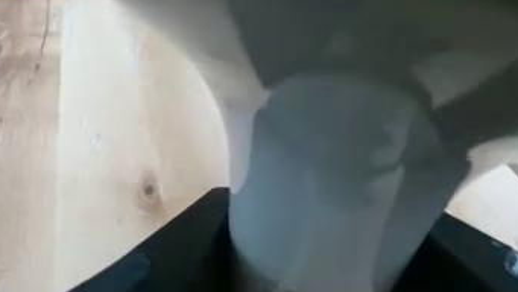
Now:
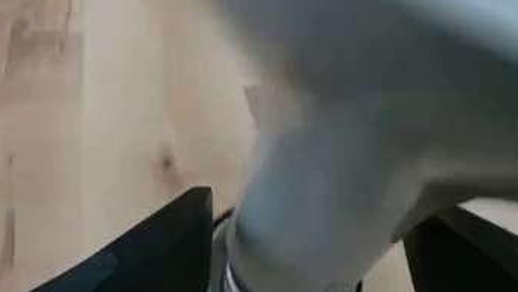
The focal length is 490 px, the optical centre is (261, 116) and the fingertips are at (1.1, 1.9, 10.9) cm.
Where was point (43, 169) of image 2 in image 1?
[12, 203]
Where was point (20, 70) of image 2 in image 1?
out of view
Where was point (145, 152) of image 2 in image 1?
[126, 180]
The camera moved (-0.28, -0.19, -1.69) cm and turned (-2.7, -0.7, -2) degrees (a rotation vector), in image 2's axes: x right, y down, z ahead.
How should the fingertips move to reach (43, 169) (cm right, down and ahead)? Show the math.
In image 1: (12, 203)
Lens distortion: small
With the camera's turn undone = (12, 203) rotated by (2.7, 0.7, 2) degrees = (19, 170)
Shift in x = 19 - 43 = -24 px
Pixels from centre = 19 - 261 = -242 px
Depth = (focal length · move right - pixels from centre · move ahead) / shift = (490 · (-0.28) - (-242) · (-1.69)) / (-24) = (-137.2 - 408.98) / (-24) = -546.18 / (-24) = 22.8 cm
Right of the camera = (x - centre x) · depth / focal length = (43 - 261) · 22.8 / 490 = -10.1 cm
Down from the camera = (y - centre y) · depth / focal length = (169 - 116) · 22.8 / 490 = 2.5 cm
Offset = (right, down, depth) - fingertips = (-10.1, 2.5, 22.8) - (1.1, 1.9, 10.9) = (-11.2, 0.6, 11.9) cm
Between the fingers? no
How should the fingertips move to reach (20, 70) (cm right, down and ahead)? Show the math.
In image 1: out of view, so can't triangulate
Estimated depth ≈ 27.1 cm
Right of the camera = (x - centre x) · depth / focal length = (20 - 261) · 27.1 / 490 = -13.3 cm
Down from the camera = (y - centre y) · depth / focal length = (70 - 116) · 27.1 / 490 = -2.5 cm
Offset = (right, down, depth) - fingertips = (-13.3, -2.5, 27.1) - (1.1, 1.9, 10.9) = (-14.4, -4.4, 16.2) cm
Between the fingers? no
